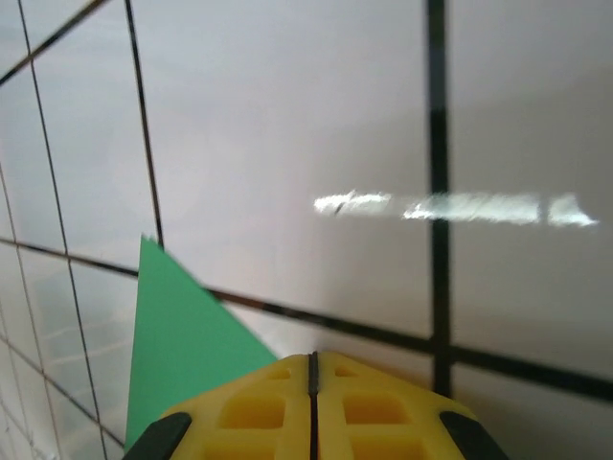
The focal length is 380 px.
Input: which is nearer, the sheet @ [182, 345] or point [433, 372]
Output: point [433, 372]
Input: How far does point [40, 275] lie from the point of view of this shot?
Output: 239 millimeters
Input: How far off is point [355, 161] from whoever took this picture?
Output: 78 millimeters
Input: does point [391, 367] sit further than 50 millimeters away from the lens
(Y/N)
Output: Y
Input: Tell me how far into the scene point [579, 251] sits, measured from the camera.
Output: 57 millimeters
